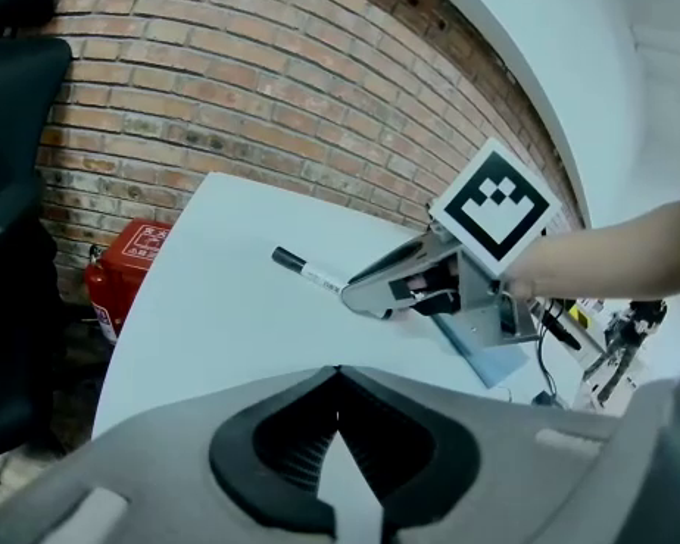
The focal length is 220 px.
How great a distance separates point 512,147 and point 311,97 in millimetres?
884

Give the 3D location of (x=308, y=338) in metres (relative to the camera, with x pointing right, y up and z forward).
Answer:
(-0.026, -0.055, 0.178)

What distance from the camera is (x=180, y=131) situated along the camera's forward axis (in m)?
0.414

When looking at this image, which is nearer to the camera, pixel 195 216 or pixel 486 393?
pixel 486 393

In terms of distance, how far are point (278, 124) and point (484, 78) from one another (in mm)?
729

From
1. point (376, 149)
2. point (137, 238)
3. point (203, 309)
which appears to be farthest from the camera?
point (376, 149)

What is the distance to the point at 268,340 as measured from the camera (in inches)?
6.32

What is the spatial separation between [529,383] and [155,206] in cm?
88.6

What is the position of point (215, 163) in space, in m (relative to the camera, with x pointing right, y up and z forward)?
(-0.321, 0.276, 0.492)

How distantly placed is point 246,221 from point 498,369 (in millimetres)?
392

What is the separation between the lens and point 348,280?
277 millimetres

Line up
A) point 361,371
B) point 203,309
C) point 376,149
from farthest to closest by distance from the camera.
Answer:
point 376,149 → point 203,309 → point 361,371

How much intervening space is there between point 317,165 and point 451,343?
54.7 centimetres

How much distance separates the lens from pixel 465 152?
2.292 feet

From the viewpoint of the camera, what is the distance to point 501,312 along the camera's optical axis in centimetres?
16.6

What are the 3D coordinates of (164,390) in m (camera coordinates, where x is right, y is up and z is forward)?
(-0.098, -0.068, 0.099)

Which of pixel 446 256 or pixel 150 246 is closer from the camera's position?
pixel 446 256

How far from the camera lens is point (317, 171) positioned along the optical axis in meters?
0.593

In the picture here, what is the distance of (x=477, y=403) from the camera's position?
6.5 cm

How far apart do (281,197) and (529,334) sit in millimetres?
444

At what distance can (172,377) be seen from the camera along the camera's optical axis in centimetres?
10.7

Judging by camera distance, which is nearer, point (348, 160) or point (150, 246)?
point (150, 246)

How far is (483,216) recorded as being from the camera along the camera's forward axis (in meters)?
0.124
